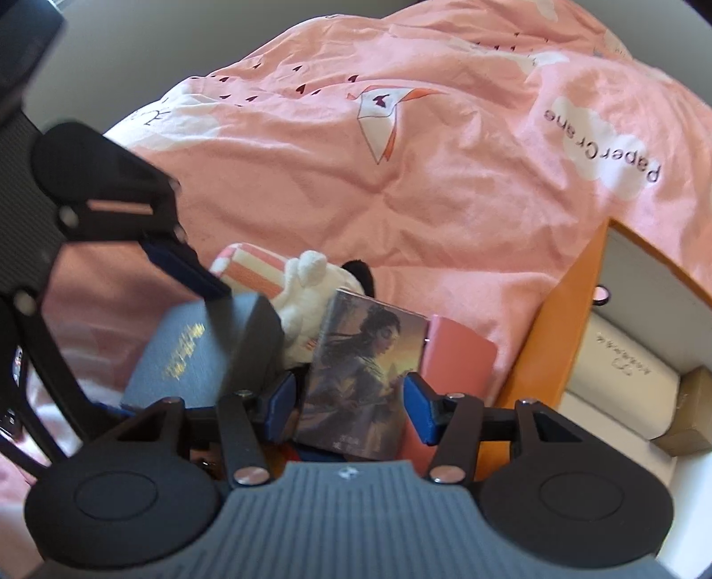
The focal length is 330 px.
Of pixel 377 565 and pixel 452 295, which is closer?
pixel 377 565

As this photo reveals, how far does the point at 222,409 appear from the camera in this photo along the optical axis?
88mm

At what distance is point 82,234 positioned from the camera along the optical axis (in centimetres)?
9.9

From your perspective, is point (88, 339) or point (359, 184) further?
point (359, 184)

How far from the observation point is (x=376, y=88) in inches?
11.93

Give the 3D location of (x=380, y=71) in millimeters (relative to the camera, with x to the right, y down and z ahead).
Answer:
(36, -277, 336)

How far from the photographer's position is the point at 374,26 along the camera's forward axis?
41.3cm

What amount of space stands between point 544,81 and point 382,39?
0.239 metres

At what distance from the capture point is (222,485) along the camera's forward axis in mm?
52

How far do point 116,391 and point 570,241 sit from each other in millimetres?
387

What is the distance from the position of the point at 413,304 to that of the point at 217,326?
0.149 meters

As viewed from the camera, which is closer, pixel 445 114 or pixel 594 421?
pixel 594 421

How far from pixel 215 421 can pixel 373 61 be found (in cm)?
44.4

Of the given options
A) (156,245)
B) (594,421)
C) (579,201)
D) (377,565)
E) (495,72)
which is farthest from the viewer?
(495,72)

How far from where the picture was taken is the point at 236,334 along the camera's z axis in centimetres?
14.4

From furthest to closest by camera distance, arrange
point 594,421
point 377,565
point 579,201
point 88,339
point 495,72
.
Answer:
point 495,72 → point 579,201 → point 594,421 → point 88,339 → point 377,565

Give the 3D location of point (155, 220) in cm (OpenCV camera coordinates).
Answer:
(-9.1, -3.7, 13.3)

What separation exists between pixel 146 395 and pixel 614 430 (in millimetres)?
323

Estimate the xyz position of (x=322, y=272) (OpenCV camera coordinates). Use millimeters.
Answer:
(-17, -17, 204)

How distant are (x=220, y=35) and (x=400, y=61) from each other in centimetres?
100.2

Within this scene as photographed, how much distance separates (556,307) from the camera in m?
0.190

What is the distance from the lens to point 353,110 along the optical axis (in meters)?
0.272

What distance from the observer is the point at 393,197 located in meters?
0.283
